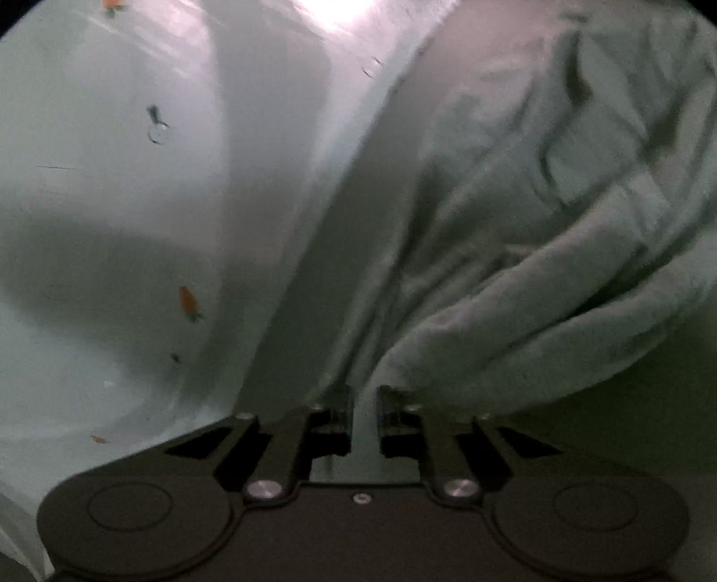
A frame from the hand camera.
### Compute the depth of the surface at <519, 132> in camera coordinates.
24.0 centimeters

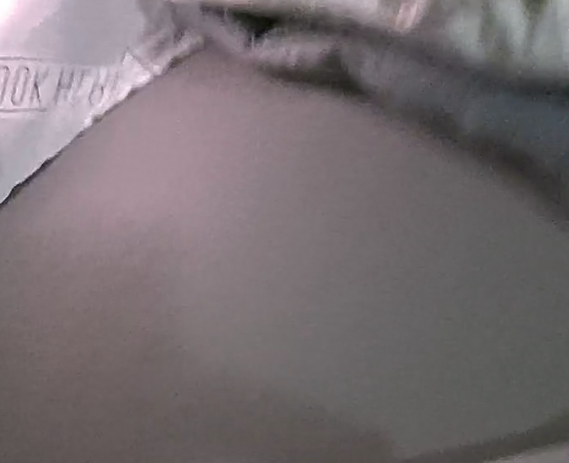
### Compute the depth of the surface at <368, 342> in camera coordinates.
21.9 centimeters

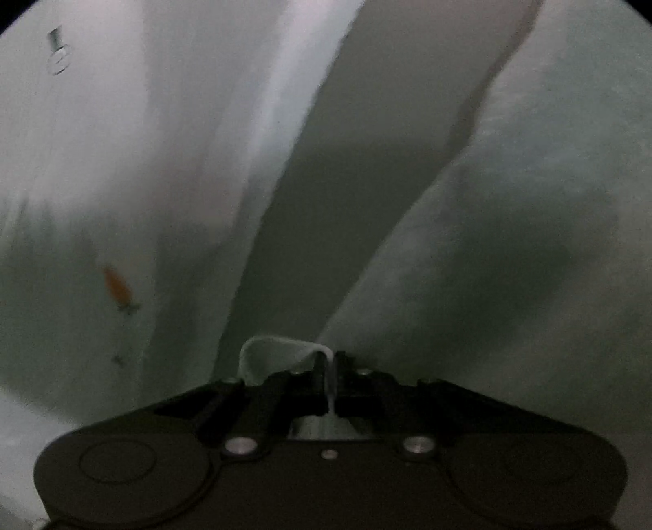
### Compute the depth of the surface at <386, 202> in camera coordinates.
19.2 centimeters

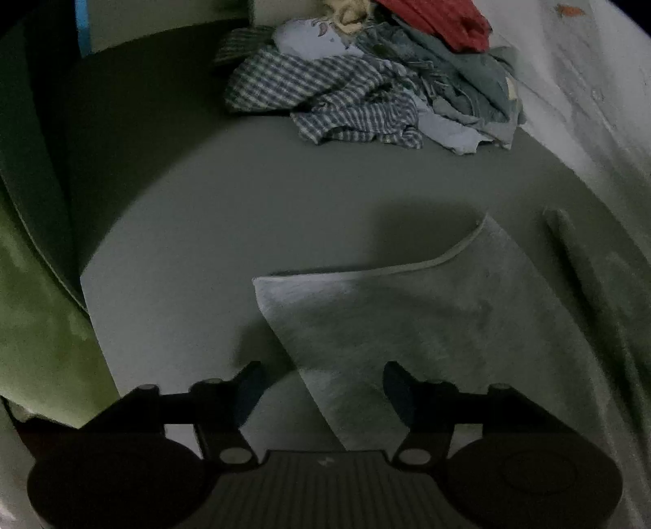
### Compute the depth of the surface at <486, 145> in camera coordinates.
35.1 centimeters

